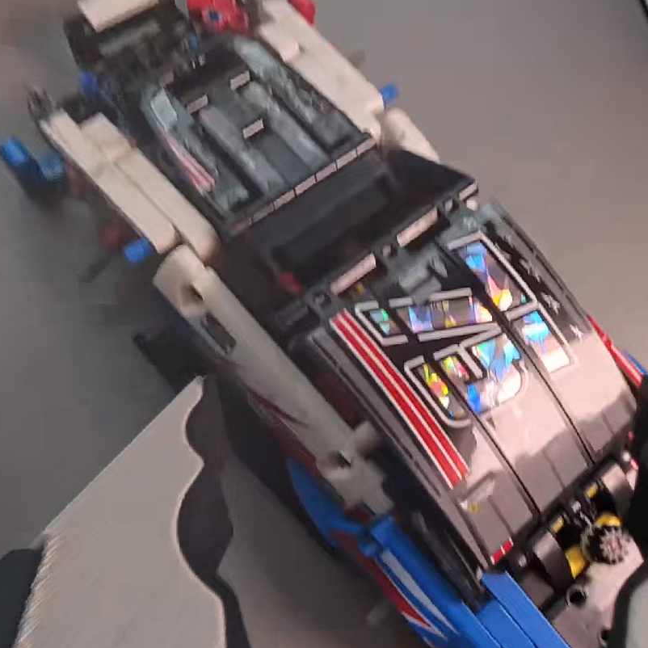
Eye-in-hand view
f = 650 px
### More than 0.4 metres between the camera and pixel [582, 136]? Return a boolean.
False

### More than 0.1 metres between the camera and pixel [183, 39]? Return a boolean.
True

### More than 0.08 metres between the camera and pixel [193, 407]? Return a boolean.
True

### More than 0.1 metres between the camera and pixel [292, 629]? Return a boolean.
True

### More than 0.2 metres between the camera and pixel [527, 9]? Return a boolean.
True

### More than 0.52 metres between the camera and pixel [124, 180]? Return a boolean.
False

